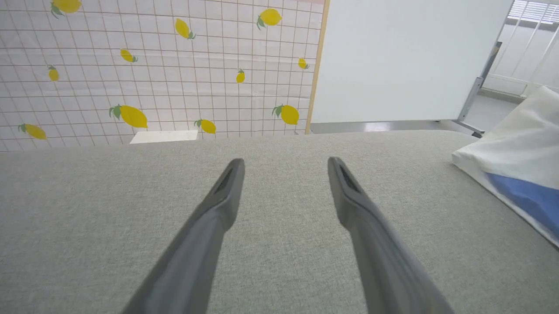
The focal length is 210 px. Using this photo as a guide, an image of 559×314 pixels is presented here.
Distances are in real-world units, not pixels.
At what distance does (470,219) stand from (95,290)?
36.7 centimetres

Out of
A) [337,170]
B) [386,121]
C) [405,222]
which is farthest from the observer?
[386,121]

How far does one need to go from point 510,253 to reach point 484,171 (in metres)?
0.14

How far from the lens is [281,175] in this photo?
0.912 ft

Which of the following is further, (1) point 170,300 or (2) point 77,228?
(2) point 77,228

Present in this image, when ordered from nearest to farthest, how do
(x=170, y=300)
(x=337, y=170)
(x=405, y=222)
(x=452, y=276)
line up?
1. (x=170, y=300)
2. (x=337, y=170)
3. (x=452, y=276)
4. (x=405, y=222)

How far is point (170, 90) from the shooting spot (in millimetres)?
750

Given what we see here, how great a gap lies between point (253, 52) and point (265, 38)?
6.3cm

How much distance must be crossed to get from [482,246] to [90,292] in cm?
35.0

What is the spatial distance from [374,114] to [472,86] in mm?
707

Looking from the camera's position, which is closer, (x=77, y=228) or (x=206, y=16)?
(x=77, y=228)

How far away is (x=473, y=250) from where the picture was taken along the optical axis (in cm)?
20.2

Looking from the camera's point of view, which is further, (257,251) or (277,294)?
(257,251)

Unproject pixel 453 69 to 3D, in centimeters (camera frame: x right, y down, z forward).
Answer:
(101.0, -46.4, 119.1)

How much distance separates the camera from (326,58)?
3.212ft

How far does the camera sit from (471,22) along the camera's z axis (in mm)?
1056

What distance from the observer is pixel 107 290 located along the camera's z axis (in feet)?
0.49

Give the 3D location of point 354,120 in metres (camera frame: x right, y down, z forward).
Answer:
(0.432, -0.168, 1.208)

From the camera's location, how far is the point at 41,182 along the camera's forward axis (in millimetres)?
239

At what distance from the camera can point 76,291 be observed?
5.71 inches

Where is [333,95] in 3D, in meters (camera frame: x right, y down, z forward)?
(0.280, -0.277, 1.091)

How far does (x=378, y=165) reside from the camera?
0.32 meters

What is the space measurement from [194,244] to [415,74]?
139.9 centimetres
